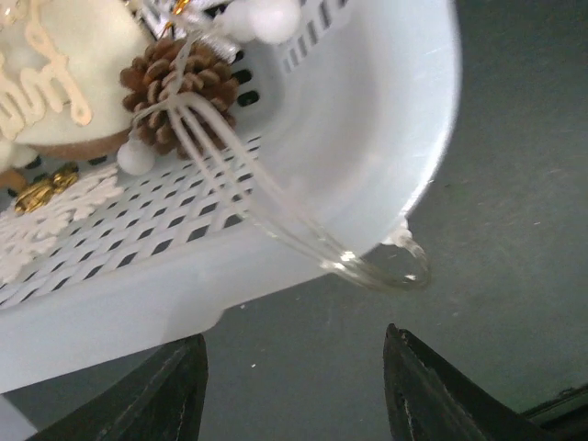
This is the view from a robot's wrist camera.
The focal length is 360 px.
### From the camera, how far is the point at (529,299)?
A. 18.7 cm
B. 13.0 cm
A

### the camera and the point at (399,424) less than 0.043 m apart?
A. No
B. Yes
A

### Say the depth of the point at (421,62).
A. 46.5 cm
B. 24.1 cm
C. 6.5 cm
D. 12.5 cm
C

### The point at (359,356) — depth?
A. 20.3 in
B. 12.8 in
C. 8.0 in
C

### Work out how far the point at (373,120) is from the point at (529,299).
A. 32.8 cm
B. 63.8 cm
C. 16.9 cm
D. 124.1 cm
C

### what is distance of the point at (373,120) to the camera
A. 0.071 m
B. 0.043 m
A

